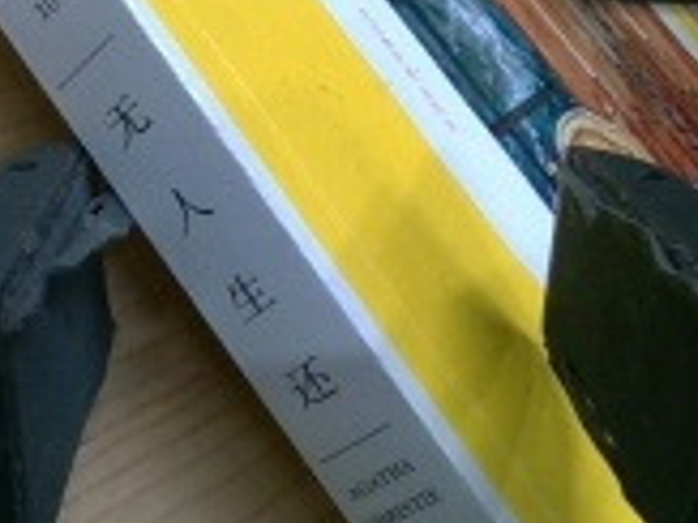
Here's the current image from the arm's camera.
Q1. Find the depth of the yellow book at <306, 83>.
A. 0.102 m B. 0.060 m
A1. A. 0.102 m

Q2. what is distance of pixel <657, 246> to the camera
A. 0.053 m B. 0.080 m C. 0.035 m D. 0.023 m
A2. B. 0.080 m

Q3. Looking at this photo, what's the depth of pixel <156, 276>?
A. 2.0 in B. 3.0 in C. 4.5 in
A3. C. 4.5 in

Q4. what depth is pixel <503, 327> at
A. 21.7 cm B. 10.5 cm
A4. B. 10.5 cm

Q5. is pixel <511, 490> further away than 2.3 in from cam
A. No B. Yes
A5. B. Yes

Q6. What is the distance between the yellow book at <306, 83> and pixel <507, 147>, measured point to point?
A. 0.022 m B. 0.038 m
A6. B. 0.038 m

